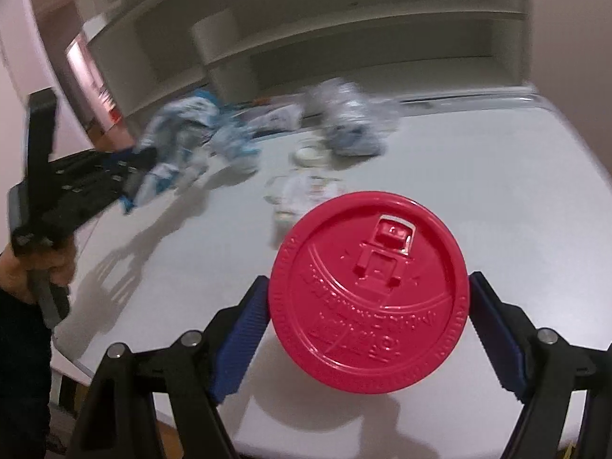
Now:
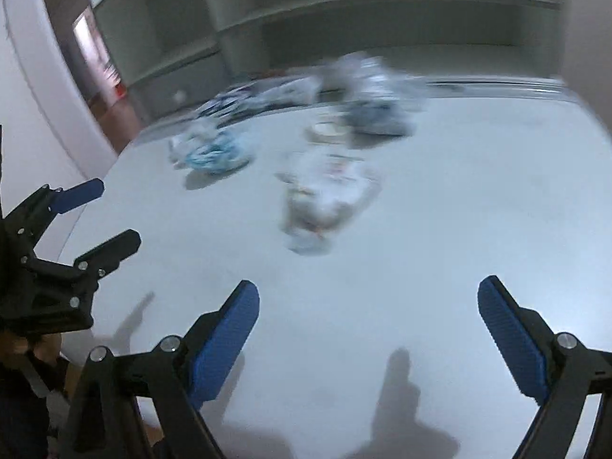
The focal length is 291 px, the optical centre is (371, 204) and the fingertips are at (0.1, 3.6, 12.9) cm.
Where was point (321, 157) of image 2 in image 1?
[303, 179]
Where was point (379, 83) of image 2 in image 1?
[354, 107]
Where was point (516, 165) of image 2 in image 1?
[484, 173]
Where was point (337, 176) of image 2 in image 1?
[317, 197]
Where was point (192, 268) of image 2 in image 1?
[195, 284]
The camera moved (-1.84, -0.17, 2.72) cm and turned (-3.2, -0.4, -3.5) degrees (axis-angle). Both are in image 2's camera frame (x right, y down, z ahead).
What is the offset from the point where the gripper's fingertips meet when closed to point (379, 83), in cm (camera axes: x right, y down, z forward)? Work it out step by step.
In image 1: (354, 107)
Lens distortion: small
With the camera's turn undone = (354, 107) rotated by (3.2, 0.4, 3.5) degrees = (362, 88)
Shift in x = 362 - 379 = -17 px
Pixels from centre = 362 - 371 = -9 px
Depth = (focal length × move right - pixels from centre × move ahead) / shift = (291 × (-1.84) - (-9) × 2.72) / (-17) = (-535.44 - (-24.48)) / (-17) = -510.96 / (-17) = 30.1 cm
Right of the camera ≈ 0.9 cm
Down from the camera ≈ -13.4 cm
Offset = (right, down, depth) - fingertips = (0.9, -13.4, 30.1) - (0.1, 3.6, 12.9) = (0.8, -17.0, 17.2) cm
Would closing now pinch that exact spot? no
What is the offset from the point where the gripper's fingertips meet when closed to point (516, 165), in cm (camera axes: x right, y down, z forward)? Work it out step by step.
In image 1: (484, 173)
Lens distortion: too large to triangulate
Depth ≈ 24.5 cm
Right of the camera ≈ 13.5 cm
Down from the camera ≈ -3.7 cm
Offset = (right, down, depth) - fingertips = (13.5, -3.7, 24.5) - (0.1, 3.6, 12.9) = (13.4, -7.3, 11.6) cm
Would closing now pinch that exact spot? no
